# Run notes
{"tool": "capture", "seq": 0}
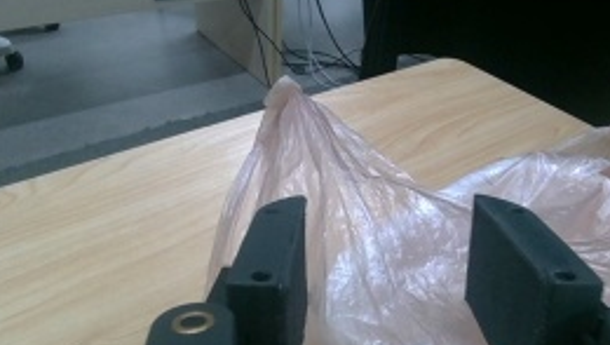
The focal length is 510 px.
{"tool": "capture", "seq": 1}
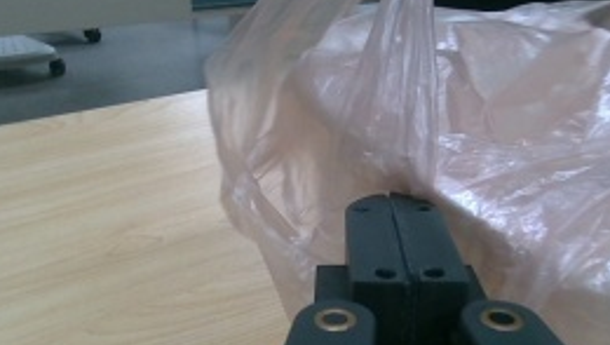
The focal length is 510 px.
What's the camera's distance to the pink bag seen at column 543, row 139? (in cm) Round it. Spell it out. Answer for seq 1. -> Fourteen centimetres.
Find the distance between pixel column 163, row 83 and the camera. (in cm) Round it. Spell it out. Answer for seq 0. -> One hundred seventy-five centimetres.
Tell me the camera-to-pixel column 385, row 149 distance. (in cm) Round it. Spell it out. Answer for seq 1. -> Twelve centimetres.
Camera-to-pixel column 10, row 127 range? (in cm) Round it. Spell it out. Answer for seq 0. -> One hundred forty-eight centimetres.
